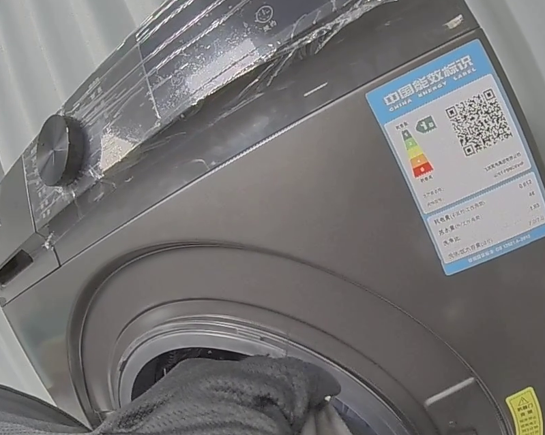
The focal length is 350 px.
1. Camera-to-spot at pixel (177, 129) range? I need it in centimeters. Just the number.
21.8
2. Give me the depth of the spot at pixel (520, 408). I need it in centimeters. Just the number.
18.2
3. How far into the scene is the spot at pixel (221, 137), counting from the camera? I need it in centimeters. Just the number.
21.3
